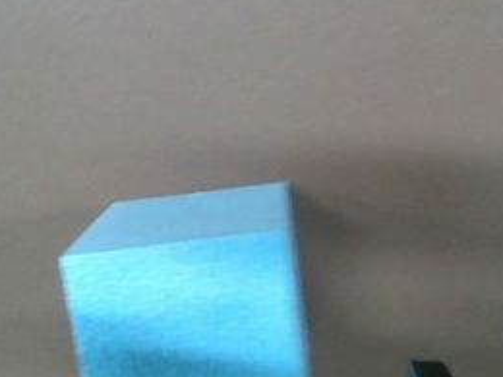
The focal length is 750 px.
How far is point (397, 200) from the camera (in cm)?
25.3
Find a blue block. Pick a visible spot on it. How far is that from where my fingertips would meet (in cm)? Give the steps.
Where the fingertips would meet: at (193, 375), depth ≈ 16.4 cm
Blue block: at (184, 302), depth ≈ 18.3 cm
Ahead = object depth − fingertip depth = 18.3 − 16.4 = 1.9 cm
Right of the fingertips ≈ -0.3 cm
Down from the fingertips ≈ -1.1 cm
Distance = √(ahead² + right² + down²) = √(1.9² + (-0.3)² + (-1.1)²) = 2.2 cm
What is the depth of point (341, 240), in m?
0.256
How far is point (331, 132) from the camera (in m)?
0.252
